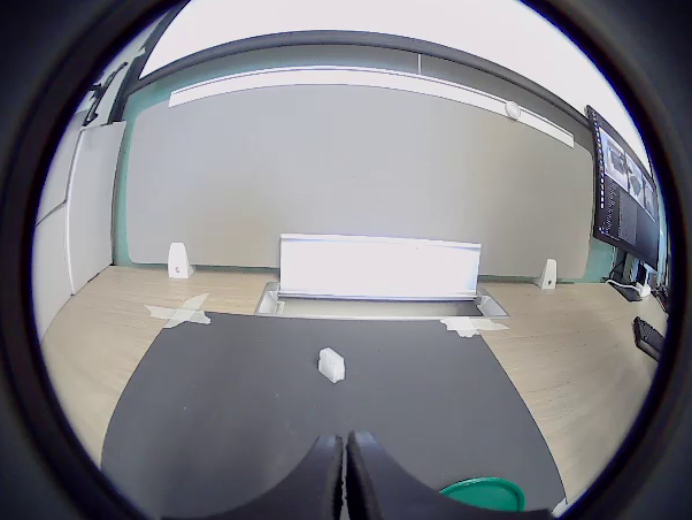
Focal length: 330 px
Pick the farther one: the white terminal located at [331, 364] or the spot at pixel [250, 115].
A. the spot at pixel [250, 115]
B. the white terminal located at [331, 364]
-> A.
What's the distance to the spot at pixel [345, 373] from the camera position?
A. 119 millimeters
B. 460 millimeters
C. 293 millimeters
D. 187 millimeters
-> C.
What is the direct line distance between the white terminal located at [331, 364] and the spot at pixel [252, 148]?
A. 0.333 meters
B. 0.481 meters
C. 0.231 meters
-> A.
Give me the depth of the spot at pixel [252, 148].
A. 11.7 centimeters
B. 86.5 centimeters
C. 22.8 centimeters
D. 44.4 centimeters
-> D.
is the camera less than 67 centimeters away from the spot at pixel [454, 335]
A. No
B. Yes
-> B.
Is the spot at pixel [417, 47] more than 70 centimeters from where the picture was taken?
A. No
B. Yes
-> A.
